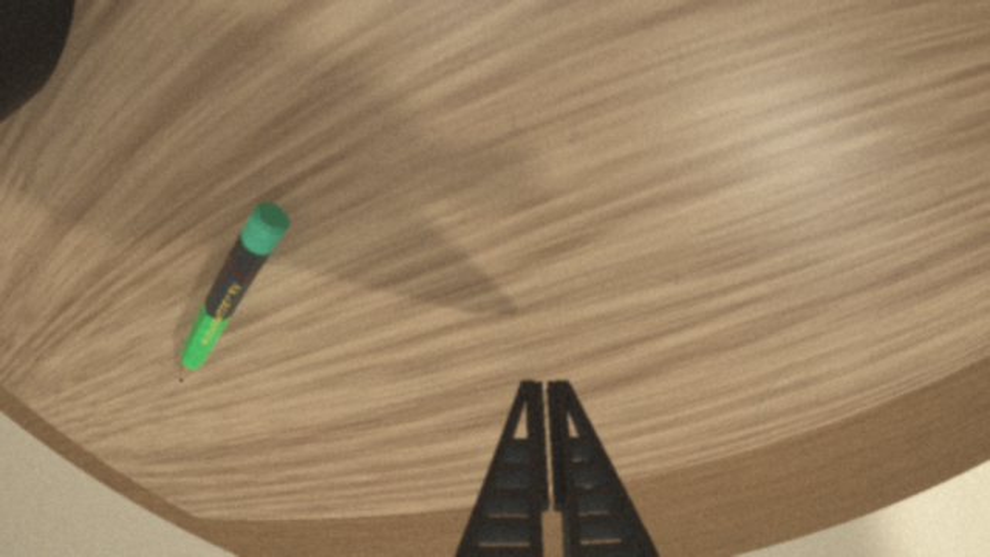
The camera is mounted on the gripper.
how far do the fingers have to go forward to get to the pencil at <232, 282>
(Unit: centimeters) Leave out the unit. 1.0
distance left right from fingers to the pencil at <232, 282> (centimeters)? left by 7.9
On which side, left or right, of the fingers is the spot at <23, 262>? left
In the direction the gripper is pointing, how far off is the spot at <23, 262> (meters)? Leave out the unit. 0.021
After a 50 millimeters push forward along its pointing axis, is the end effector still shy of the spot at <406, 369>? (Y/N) N
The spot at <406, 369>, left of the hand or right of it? left
